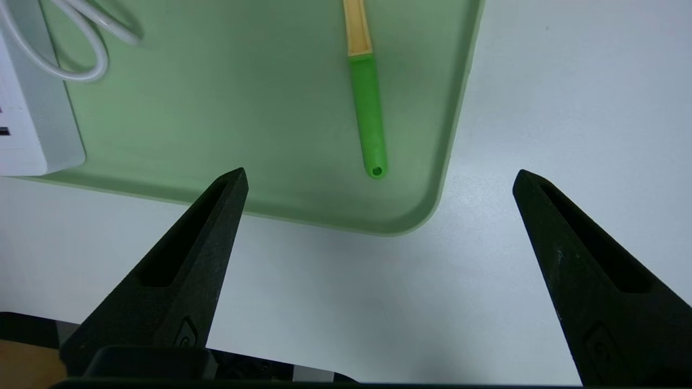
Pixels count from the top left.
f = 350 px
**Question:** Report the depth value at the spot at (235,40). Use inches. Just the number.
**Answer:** 8.5

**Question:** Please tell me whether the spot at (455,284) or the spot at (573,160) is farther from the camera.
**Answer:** spot at (455,284)

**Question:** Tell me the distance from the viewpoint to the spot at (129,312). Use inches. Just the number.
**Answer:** 2.6

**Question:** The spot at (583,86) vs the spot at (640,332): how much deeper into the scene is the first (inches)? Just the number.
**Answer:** 5.6

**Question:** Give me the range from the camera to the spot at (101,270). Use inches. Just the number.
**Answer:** 11.4

